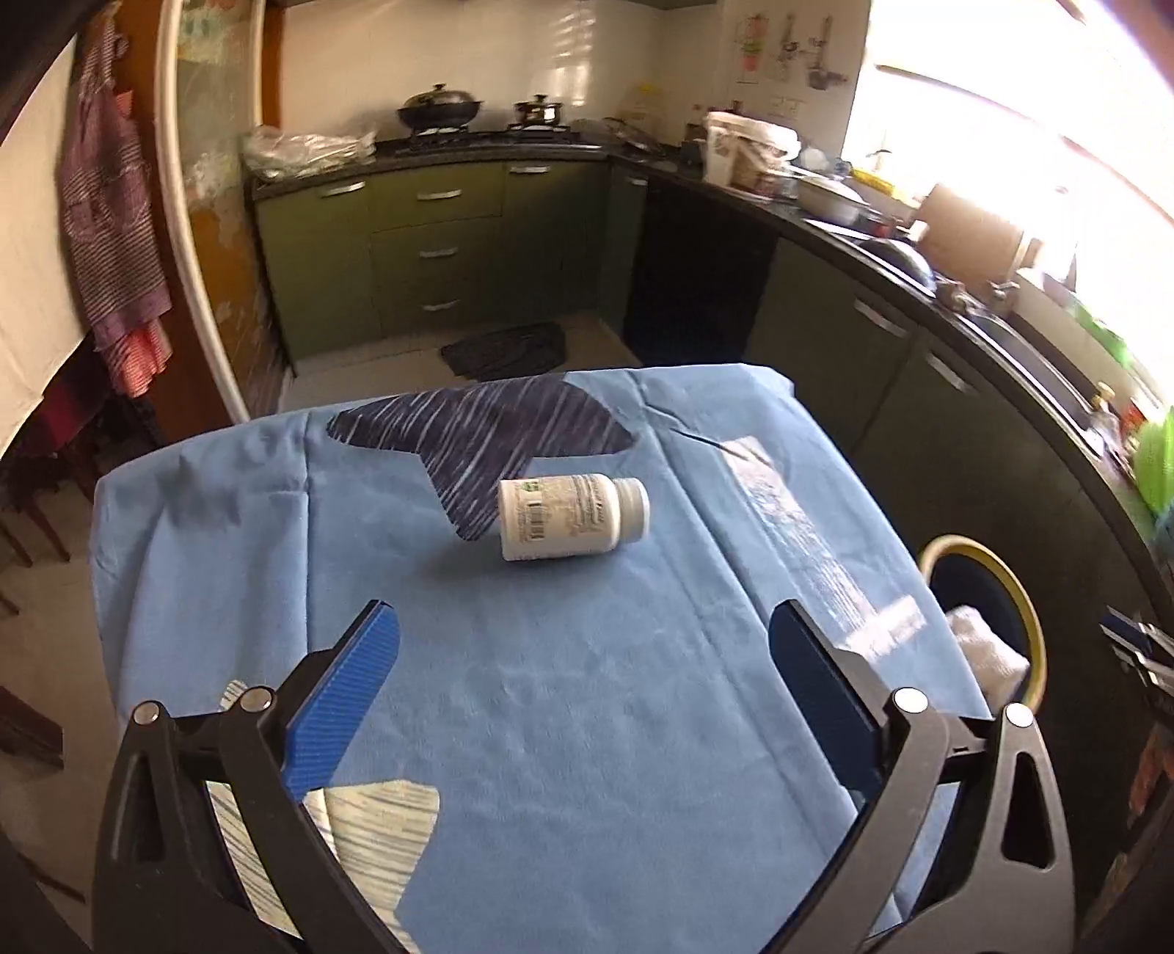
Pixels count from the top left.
Could you tell me the width of the bottle at <574, 515> (inches)?
Answer: 1.8 in, roughly.
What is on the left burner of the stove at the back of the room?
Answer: A dark pan with a lid
Between the blue cloth at <513, 696> and the bottle at <574, 515>, which is further from where the shot was taken?
Answer: That's the bottle.
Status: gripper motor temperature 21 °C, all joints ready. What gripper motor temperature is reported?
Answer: 21 °C
How long is the bottle at <574, 515> from one end to the other (inches)?
Answer: I'd say 3.5 in.
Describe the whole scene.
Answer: A two-jawed gripper reaches over a table covered in blue fabric with dark, cream and white patches, where a white bottle rests. Behind it is a kitchen with green cabinets, a stove holding cookware, and a cluttered counter with a sink beneath a bright window. Striped fabric hangs on the left.
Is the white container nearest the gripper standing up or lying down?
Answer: It is lying on its side.
